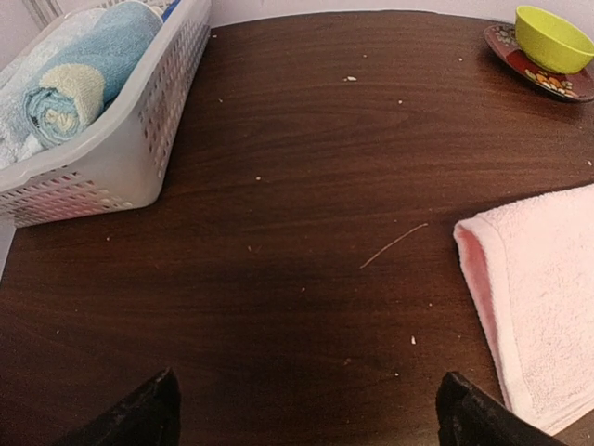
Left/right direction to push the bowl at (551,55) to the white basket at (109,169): left.
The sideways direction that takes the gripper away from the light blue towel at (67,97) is right.
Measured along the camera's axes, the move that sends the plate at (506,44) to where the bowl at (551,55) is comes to 0.017 m to the right, 0.043 m down and 0.058 m back.
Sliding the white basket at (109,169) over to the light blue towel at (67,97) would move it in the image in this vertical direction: up.
